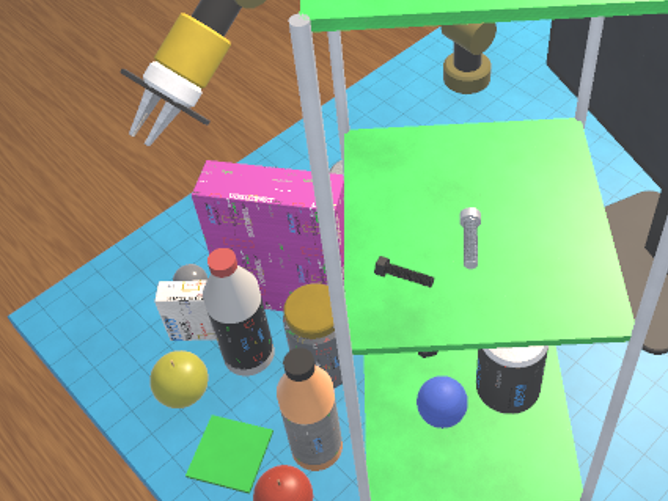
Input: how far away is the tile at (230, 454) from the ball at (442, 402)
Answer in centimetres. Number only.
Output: 24
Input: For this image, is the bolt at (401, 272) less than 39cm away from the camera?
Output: No
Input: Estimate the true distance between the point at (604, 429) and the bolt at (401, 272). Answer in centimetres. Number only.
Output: 25
